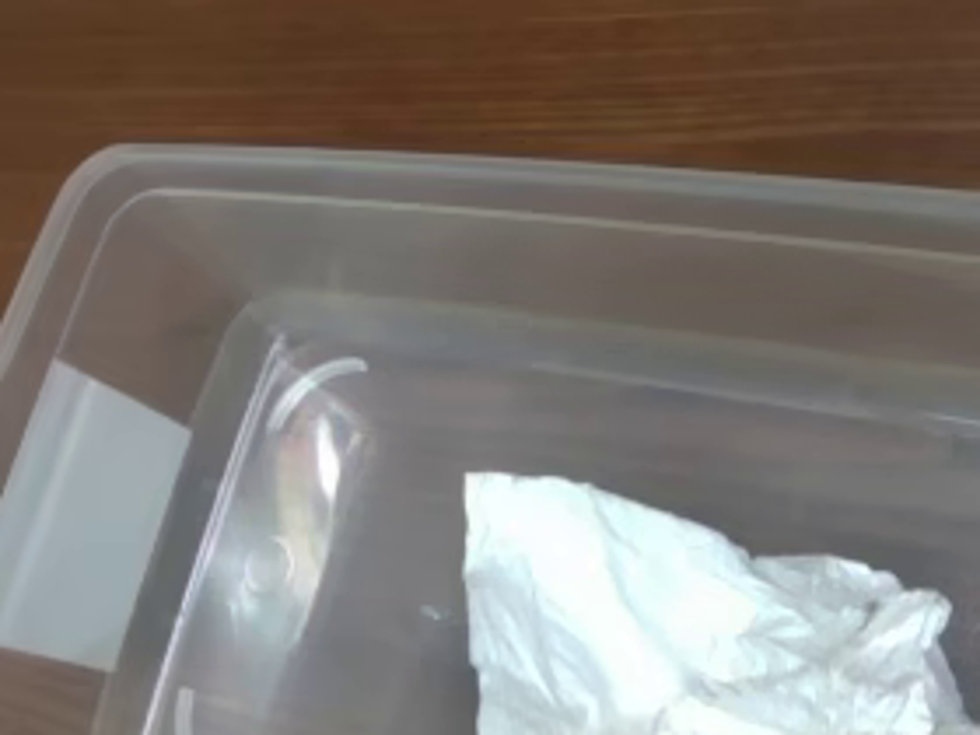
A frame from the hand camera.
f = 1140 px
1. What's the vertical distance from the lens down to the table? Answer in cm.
It's 31.6 centimetres up.
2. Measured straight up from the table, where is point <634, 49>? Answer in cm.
Its height is 0.0 centimetres.
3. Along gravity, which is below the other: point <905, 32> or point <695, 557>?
Point <905, 32> is lower.
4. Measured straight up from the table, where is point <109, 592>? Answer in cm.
It's 4.4 centimetres up.
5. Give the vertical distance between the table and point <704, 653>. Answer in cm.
It's 4.1 centimetres up.
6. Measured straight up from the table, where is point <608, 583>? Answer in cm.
It's 4.7 centimetres up.
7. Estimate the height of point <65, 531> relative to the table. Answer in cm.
Its height is 7.0 centimetres.
